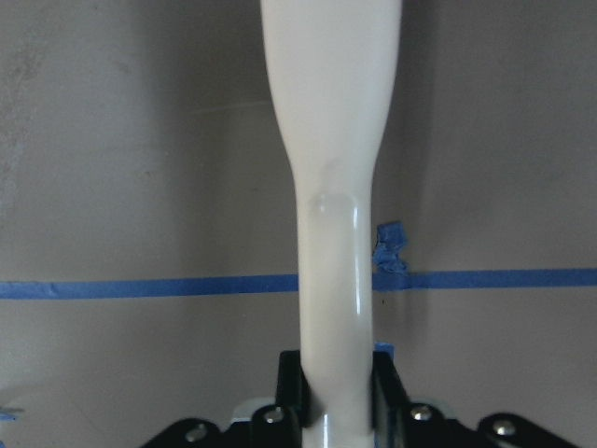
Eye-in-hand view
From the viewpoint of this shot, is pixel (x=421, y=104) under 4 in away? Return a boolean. False
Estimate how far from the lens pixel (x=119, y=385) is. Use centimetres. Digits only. 23.9
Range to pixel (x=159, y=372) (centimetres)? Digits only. 23.5
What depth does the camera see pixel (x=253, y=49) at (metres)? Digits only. 0.177
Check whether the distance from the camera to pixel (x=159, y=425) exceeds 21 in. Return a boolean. False
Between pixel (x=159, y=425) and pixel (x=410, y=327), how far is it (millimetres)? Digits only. 153
